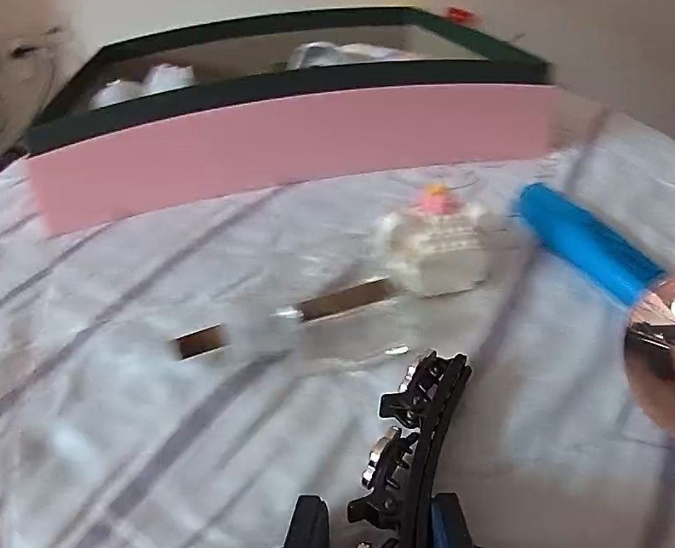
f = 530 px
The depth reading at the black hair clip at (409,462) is 12.5 centimeters.
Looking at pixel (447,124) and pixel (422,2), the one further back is pixel (422,2).
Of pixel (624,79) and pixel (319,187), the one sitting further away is pixel (624,79).
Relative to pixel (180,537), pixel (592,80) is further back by 150.2 centimeters.
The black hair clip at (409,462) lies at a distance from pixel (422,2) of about 148.6 centimeters.
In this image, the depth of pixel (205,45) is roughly 42.5 centimeters.
